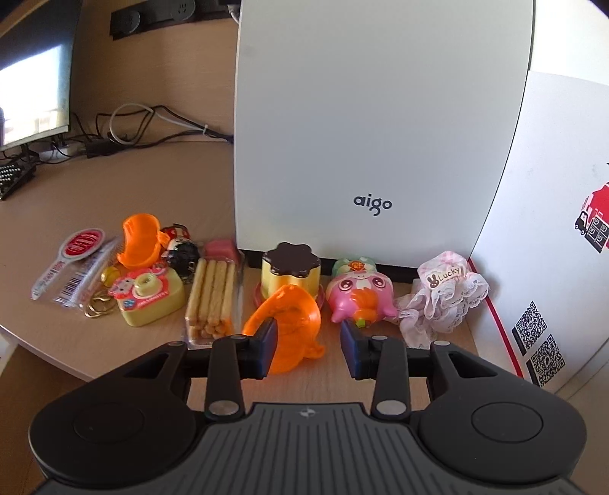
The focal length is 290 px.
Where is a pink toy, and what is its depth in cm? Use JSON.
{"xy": [362, 296], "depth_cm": 24.6}
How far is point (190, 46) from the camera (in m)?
0.449
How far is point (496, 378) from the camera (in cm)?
6.2
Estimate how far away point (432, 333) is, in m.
0.247
